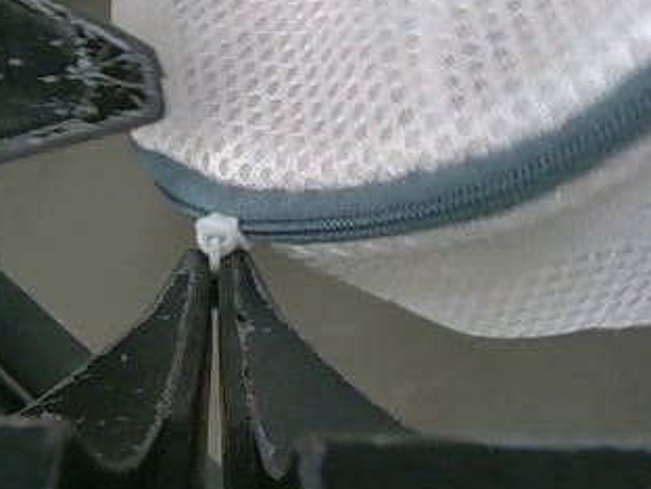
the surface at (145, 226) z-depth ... 295 millimeters.
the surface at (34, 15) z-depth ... 121 millimeters.
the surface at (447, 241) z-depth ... 132 millimeters.
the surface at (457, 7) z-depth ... 126 millimeters.
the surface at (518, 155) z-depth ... 120 millimeters.
